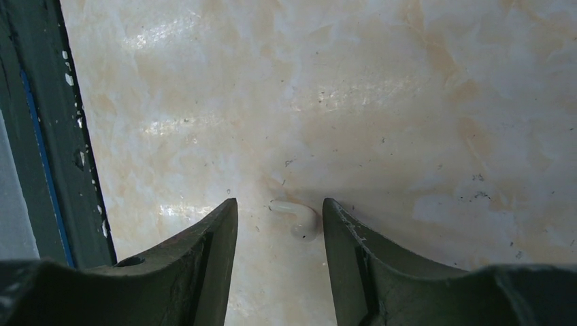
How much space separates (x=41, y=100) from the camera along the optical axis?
0.253 meters

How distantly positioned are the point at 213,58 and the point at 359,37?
0.083 metres

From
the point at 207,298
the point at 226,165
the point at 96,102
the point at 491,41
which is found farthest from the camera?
the point at 96,102

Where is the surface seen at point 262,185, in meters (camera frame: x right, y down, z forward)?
(-0.015, 0.011, 0.168)

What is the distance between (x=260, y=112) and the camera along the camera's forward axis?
160 mm

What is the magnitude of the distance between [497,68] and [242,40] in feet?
0.386

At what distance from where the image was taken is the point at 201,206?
19.4 cm

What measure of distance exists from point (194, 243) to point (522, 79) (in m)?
0.128

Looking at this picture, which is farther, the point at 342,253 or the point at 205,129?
the point at 205,129

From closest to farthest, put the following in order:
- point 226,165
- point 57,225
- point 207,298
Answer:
point 207,298 < point 226,165 < point 57,225

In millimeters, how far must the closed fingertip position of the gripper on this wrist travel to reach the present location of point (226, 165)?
48

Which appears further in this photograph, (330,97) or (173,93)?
(173,93)

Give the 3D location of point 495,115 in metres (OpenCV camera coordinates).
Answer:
(0.080, -0.019, 0.113)

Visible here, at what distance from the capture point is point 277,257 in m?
0.173

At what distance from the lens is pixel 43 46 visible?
0.237m

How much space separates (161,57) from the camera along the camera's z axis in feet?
0.606

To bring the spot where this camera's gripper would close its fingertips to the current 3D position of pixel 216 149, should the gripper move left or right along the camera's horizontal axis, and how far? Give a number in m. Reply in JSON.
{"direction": "left", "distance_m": 0.040}

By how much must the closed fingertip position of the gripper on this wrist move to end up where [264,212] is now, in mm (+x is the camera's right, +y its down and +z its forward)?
(-10, 7, 22)

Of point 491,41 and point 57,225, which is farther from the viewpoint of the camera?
point 57,225

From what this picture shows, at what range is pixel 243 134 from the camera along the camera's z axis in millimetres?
168

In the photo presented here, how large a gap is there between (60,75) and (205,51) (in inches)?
6.02

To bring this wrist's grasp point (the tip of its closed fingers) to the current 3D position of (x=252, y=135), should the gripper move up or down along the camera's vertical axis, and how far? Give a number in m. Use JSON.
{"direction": "up", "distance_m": 0.037}

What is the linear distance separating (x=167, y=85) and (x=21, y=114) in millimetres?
182

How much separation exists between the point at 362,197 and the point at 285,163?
0.145ft

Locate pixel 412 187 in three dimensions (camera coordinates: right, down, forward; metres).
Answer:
(0.056, 0.010, 0.132)

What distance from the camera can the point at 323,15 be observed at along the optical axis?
0.135 m

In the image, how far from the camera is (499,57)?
0.358 feet
